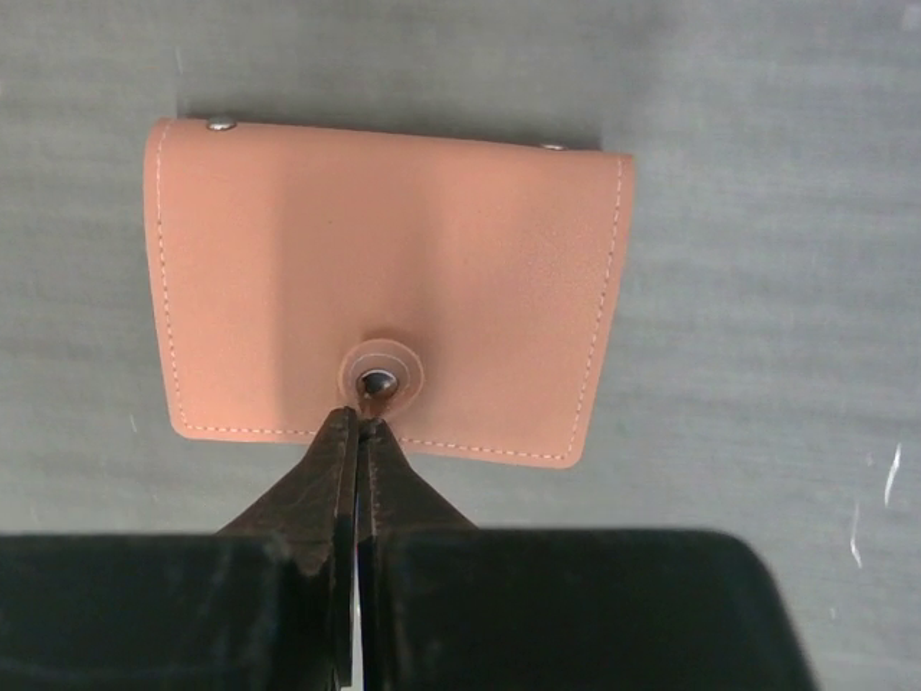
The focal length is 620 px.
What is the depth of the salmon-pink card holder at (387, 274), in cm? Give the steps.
Physical size ≈ 10.2 cm
Edge pixels: (150, 274), (614, 312)
Size in the image = √((614 − 150)² + (312 − 274)²) = 466 px
Depth = focal length × physical size ÷ size in the image = 620 × 10.2 ÷ 466 = 13.6 cm
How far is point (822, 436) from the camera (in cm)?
16.2
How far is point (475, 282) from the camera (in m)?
0.134
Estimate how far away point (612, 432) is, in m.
0.169
